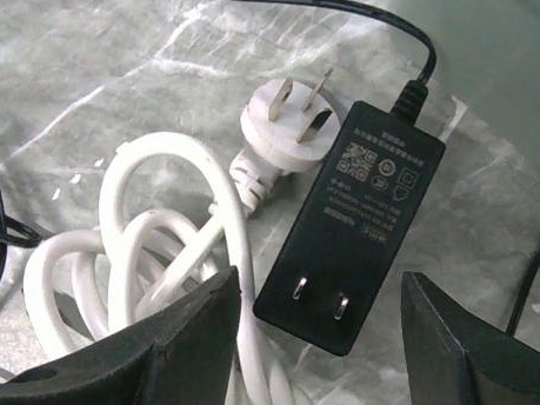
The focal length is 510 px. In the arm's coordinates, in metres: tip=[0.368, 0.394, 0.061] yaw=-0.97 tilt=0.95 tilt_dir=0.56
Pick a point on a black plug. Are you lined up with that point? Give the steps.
Black plug: at (378, 168)
Where the gripper would land if lowered straight down: (321, 282)
Gap right in the picture ≈ 0.018 m
Gap up in the picture ≈ 0.035 m
Picture right, in the arm's axes = (cos(yaw), sin(yaw)) = (cos(-0.97), sin(-0.97)) = (0.565, -0.825)
Picture up, in the arm's axes = (-sin(yaw), cos(yaw)) = (0.825, 0.565)
Move = gap right × picture right + gap up × picture up = 0.018 × (0.565, -0.825) + 0.035 × (0.825, 0.565) = (0.039, 0.005) m
Goal = tip + move = (0.368, 0.394) + (0.039, 0.005) = (0.407, 0.399) m
Distance to move = √(0.039² + 0.005²) = 0.039 m
Lined up (within 0.02 m)? 0.039 ≥ 0.02, so no
